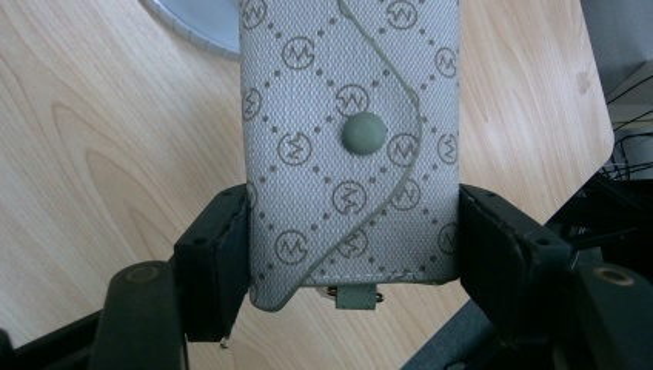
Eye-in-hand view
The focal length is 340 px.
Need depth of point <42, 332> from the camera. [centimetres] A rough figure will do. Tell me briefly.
In this image, the depth of point <42, 332> is roughly 18 cm.
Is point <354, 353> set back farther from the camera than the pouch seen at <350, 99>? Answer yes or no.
yes
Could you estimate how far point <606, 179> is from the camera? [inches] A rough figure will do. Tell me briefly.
Point <606, 179> has a depth from the camera of 42 in.
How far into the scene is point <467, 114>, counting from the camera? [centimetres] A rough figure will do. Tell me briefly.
From the viewpoint of this photo, point <467, 114> is 30 cm away.
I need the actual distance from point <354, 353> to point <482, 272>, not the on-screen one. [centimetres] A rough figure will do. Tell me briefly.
Point <354, 353> and point <482, 272> are 22 cm apart.
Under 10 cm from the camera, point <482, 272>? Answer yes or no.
yes
